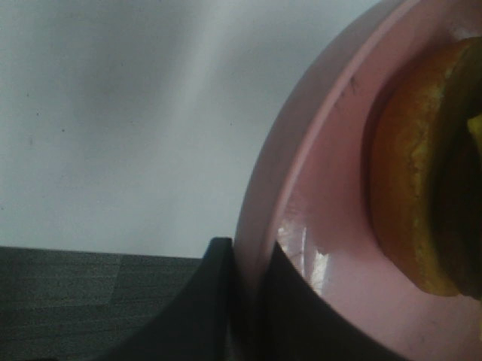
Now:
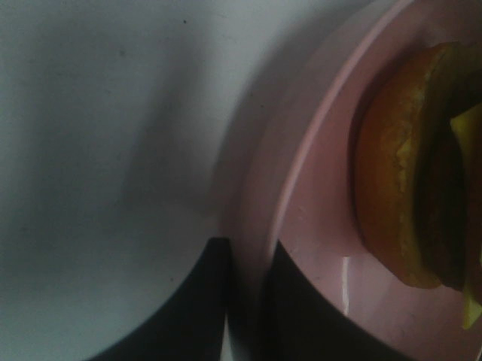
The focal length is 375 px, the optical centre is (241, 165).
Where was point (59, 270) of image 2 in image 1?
out of view
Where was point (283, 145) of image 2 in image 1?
moved
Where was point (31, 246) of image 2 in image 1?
out of view
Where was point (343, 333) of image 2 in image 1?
on the gripper
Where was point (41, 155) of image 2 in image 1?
out of view
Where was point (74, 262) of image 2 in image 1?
out of view
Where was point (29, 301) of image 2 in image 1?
out of view
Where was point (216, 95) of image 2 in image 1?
out of view
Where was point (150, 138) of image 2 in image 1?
out of view
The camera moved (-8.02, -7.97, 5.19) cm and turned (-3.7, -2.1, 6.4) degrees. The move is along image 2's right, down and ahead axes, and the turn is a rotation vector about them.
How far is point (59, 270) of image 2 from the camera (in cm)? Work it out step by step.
Match in image 1: out of view, so can't triangulate
Depth by eye ≈ 11.7 cm
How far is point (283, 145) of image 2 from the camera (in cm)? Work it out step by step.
Match in image 1: it moved, so can't triangulate
Depth by eye ≈ 9.8 cm
